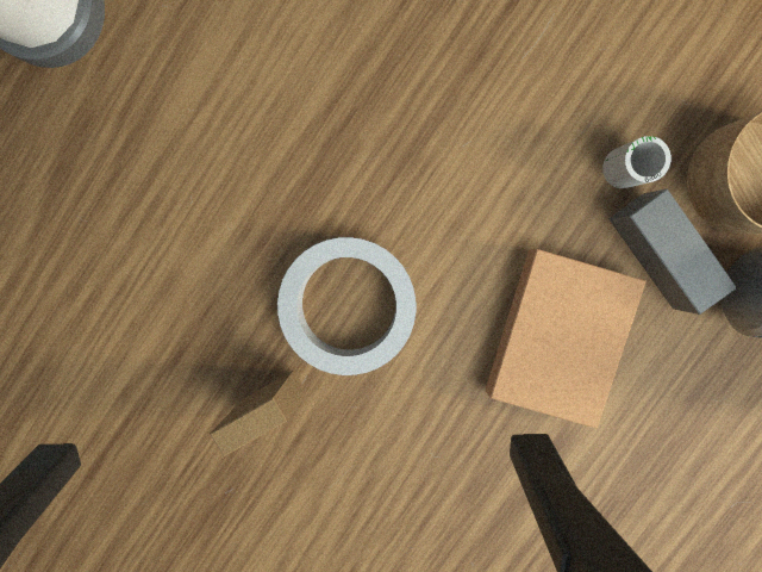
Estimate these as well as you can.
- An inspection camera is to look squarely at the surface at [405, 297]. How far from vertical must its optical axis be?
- 0°
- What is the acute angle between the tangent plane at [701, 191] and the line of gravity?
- 1°
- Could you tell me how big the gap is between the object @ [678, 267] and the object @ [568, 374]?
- 1.2 cm
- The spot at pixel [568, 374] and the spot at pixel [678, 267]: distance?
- 11.1 cm
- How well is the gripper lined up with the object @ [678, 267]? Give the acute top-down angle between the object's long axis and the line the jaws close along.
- 54°
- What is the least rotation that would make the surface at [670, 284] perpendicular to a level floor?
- 1°
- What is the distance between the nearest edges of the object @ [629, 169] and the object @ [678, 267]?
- 0.9 cm
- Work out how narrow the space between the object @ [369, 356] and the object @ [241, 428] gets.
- 1.9 cm
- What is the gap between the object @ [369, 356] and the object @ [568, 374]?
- 7.4 cm
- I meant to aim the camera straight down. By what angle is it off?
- 4°
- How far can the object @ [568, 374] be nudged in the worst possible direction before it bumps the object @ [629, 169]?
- 6.5 cm
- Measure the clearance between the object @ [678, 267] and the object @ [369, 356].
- 16.5 cm
